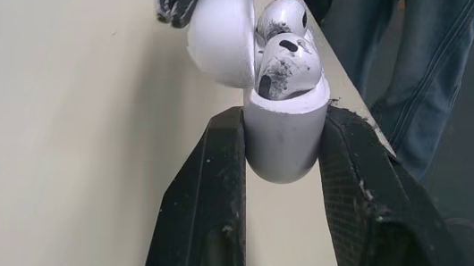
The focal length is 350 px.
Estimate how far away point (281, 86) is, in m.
0.077
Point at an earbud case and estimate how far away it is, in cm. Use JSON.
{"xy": [283, 128], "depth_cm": 7.6}
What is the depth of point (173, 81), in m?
0.261
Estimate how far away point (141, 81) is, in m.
0.257
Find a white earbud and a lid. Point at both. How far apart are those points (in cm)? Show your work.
White earbud: pixel (290, 69), depth ≈ 7.6 cm
Lid: pixel (222, 24), depth ≈ 7.7 cm
Difference in the image plane ≈ 1.8 cm
Depth difference = 7.7 − 7.6 = 0.1 cm
Total distance = √(difference in the image plane² + depth difference²) = √(1.8² + 0.1²) = 1.8 cm
